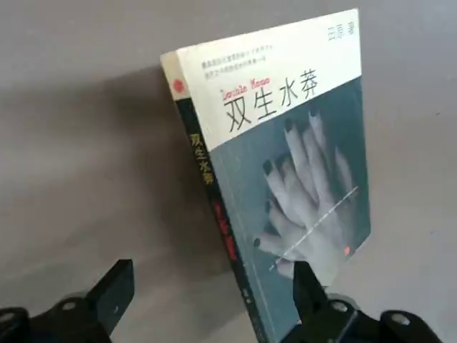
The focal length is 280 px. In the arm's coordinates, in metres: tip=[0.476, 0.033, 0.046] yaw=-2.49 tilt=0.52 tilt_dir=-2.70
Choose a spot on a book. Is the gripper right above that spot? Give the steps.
Book: at (267, 99)
Going straight down, the gripper lands at: (185, 232)
Gap right in the picture ≈ 0.043 m
Gap up in the picture ≈ 0.091 m
Picture right, in the arm's axes = (cos(yaw), sin(yaw)) = (cos(-2.49), sin(-2.49)) = (-0.795, -0.606)
Picture up, in the arm's axes = (-sin(yaw), cos(yaw)) = (0.606, -0.795)
Move = gap right * picture right + gap up * picture up = 0.043 * (-0.795, -0.606) + 0.091 * (0.606, -0.795) = (0.021, -0.098) m
Goal = tip + move = (0.476, 0.033) + (0.021, -0.098) = (0.497, -0.065) m
Length of the move = sqrt(0.021^2 + (-0.098)^2) = 0.100 m
Lined up (within 0.02 m)? 0.100 >= 0.02, so no
